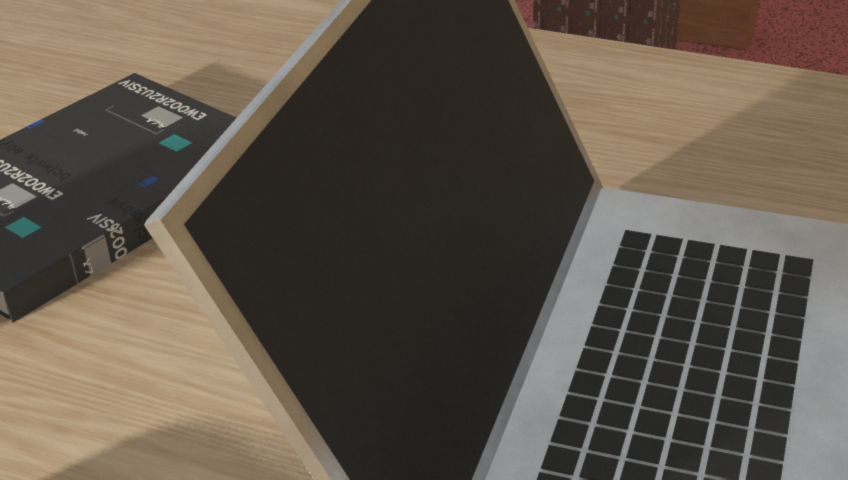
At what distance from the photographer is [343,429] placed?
0.518 metres

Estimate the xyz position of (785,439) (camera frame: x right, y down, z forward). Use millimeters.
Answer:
(178, 98, 620)

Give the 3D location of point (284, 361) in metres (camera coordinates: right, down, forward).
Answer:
(-0.055, 0.048, 0.495)

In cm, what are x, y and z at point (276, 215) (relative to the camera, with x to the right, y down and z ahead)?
(-6.0, -1.0, 51.0)

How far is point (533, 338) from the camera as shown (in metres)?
0.682

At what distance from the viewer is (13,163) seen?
33.07 inches

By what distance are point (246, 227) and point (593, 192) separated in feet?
1.150

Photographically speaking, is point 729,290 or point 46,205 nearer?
point 729,290

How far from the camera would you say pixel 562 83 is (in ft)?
3.097

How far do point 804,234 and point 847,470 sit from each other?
0.637 ft

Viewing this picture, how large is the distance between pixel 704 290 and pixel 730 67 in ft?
0.963

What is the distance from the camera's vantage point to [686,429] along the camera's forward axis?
0.628 meters

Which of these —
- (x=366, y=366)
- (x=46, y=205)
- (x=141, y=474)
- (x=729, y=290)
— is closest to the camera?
(x=366, y=366)

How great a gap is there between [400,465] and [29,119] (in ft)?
1.677

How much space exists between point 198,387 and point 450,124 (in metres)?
0.199

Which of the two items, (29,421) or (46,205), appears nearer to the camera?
(29,421)

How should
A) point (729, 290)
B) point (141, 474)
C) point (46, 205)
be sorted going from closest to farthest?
point (141, 474), point (729, 290), point (46, 205)

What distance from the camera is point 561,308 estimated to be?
2.330 feet

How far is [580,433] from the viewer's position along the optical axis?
628 millimetres

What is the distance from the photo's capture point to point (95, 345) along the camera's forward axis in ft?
2.357

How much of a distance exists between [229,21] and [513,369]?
514 millimetres

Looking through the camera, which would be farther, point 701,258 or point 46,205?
point 46,205

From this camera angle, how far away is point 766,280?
72.2cm
